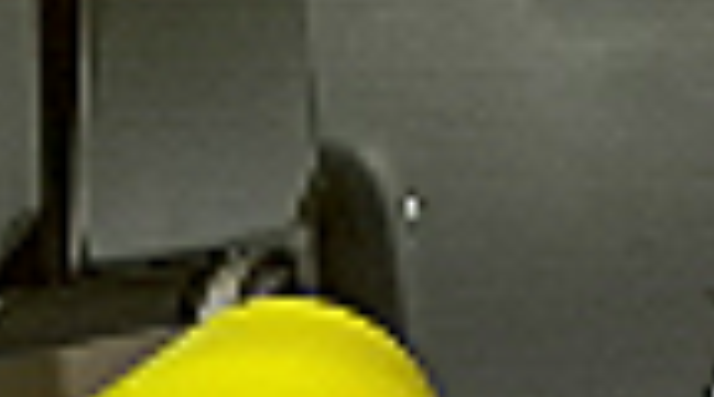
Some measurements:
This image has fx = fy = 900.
[request] In this photo, does the point at (361, 153) lie less than 10 inches from the point the shot was taken from? True or false?
[reply] false
[request] Less than 40 inches from the camera: is that where the point at (64, 173) is? True or false?
[reply] true
[request] what is distance of the point at (24, 74) to the camera
Reply in plain English.
[reply] Looks like 22.9 inches.
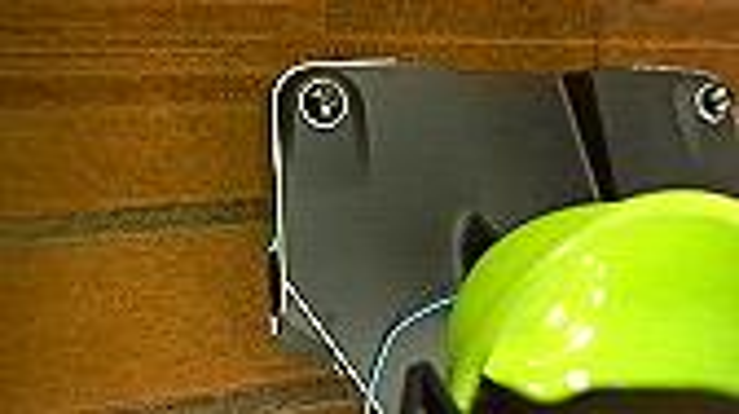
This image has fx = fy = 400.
[request] In this photo, does the point at (380, 257) lie less than 20 inches from the point the shot was taken from? True or false?
[reply] true
[request] Less than 45 inches from the camera: is that where the point at (393, 37) is? True or false?
[reply] true
[request] what is distance of the point at (613, 24) to the camera
Reply in plain English.
[reply] Looks like 34.6 inches.
